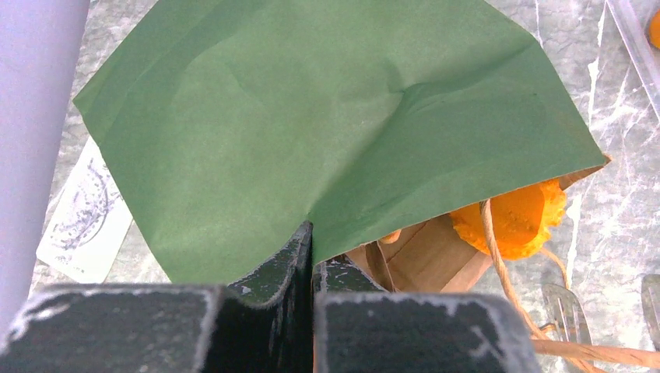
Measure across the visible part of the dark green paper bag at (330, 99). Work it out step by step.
Actual size ≈ 24.4 cm
Edge pixels: (112, 174), (527, 32)
Size in the image = √((527 − 112)² + (174 − 32)²) = 439 px
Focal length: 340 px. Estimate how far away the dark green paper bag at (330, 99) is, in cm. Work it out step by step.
Distance from the camera = focal length × actual size / size in the image = 340 × 24.4 / 439 = 18.9 cm
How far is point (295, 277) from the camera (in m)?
0.087
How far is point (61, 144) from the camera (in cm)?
35.4
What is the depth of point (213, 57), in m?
0.209
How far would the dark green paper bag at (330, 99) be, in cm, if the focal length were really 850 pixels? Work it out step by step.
Distance from the camera = focal length × actual size / size in the image = 850 × 24.4 / 439 = 47.2 cm
